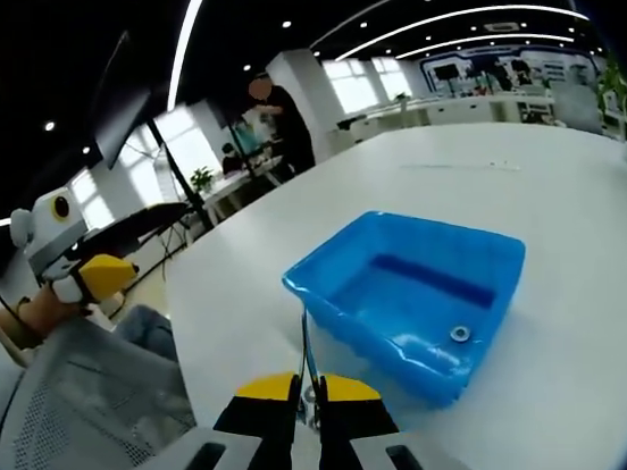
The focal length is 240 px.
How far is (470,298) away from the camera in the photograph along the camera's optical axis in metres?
0.160

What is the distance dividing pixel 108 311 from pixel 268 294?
153.11 inches

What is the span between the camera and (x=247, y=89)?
1625 millimetres

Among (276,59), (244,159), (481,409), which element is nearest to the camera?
(481,409)

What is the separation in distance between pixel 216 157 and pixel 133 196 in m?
1.685

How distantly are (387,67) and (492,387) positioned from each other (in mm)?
6973

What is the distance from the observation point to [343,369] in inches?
6.33

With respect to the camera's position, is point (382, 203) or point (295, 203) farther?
point (295, 203)

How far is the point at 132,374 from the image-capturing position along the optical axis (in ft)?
0.544

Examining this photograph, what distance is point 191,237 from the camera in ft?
7.074

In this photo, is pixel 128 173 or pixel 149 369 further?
pixel 128 173

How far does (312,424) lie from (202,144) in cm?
459.7

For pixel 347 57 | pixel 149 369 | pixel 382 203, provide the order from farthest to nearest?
pixel 347 57, pixel 382 203, pixel 149 369

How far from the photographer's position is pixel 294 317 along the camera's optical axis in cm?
23.5

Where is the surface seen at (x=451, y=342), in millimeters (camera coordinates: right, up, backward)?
(100, -74, -138)

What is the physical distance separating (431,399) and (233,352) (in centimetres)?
19.4

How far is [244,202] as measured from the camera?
2.896 m

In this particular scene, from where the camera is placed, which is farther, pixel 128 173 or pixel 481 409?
pixel 128 173

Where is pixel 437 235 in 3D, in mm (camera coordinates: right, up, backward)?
(105, 1, -184)

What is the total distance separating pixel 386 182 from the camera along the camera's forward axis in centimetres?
47.2

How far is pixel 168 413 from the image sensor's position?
0.155 m

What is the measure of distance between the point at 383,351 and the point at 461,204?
264mm

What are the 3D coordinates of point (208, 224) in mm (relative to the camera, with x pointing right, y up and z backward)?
(-459, 54, -982)
